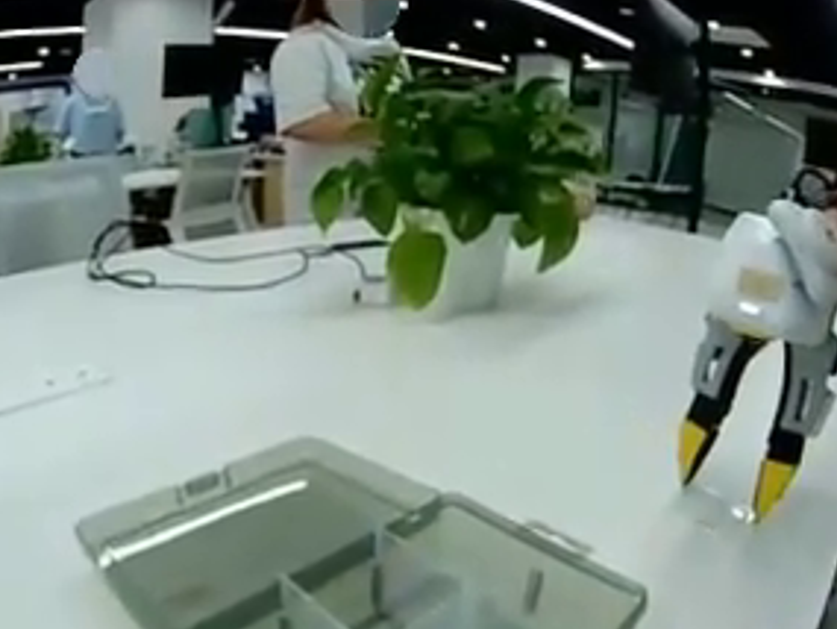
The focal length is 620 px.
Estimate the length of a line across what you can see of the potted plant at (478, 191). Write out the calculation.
Physical span ≈ 27.1 cm
Endpoints: (377, 143), (578, 240)
Span in pixels = √((578 - 377)² + (240 - 143)²) = 223 px
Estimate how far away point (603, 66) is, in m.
5.00
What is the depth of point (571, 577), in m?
0.27
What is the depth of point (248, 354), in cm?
60.9
